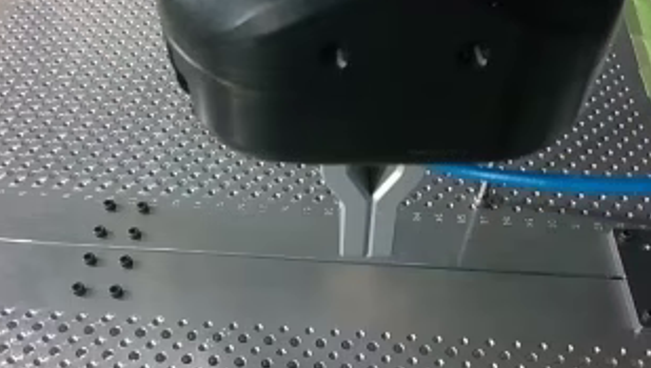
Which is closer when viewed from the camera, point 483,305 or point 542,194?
point 483,305

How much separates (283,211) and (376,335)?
0.486ft

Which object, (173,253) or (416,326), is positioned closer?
(416,326)

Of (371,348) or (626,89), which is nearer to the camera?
(371,348)

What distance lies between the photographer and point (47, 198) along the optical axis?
58.1 centimetres

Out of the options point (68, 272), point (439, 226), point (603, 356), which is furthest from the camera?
point (439, 226)

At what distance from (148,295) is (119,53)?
334 mm

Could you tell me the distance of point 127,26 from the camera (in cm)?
76.7

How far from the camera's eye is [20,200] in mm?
578

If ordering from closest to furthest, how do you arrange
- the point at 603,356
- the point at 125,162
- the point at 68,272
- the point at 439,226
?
the point at 603,356 → the point at 68,272 → the point at 439,226 → the point at 125,162

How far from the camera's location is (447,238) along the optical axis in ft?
1.842

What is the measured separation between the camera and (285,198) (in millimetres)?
588

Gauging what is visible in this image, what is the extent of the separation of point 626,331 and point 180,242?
1.219 feet

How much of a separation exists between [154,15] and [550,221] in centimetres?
51.6

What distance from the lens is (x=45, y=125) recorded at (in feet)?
2.126

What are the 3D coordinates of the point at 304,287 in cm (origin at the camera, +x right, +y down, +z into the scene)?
(-1.7, 8.5, 52.3)

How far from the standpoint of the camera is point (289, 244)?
1.812 feet

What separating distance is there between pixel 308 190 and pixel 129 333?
8.10 inches

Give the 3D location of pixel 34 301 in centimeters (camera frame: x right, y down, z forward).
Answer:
(-23.3, 9.4, 50.7)

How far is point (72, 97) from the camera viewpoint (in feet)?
2.224

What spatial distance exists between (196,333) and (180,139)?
0.222m

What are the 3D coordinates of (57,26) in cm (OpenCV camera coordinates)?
(-31.5, -18.5, 76.3)

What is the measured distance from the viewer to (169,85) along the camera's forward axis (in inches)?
27.40
